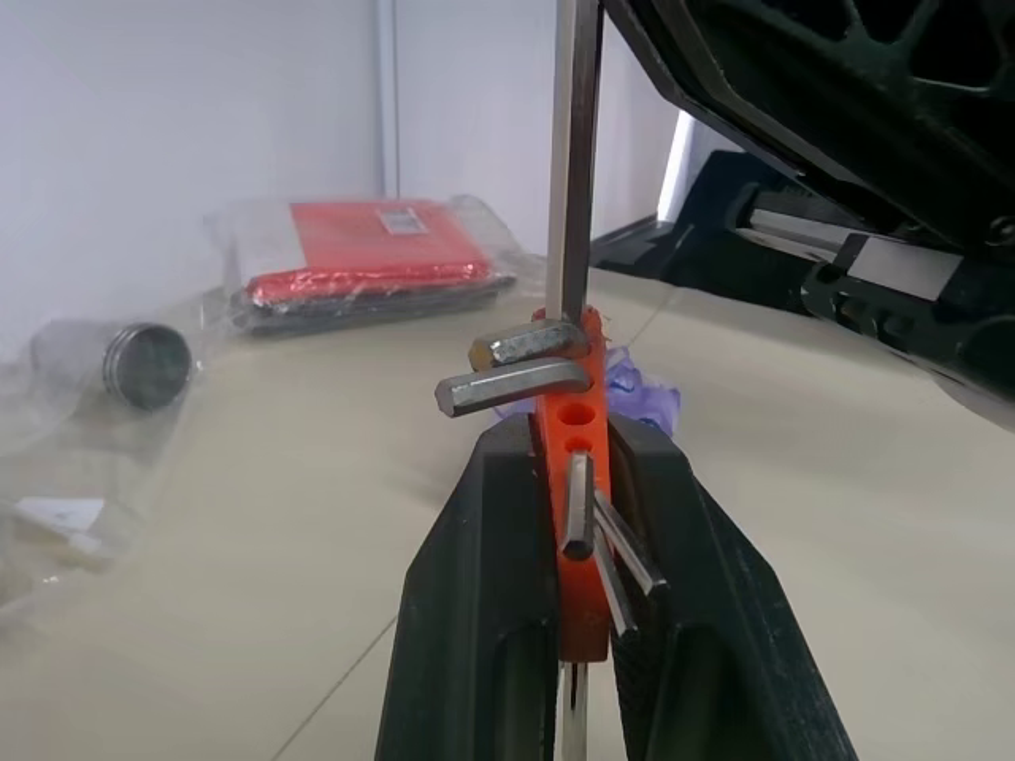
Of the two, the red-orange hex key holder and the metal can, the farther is the metal can.
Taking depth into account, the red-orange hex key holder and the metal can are 15.4 inches apart.
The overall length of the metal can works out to 4.1 inches.
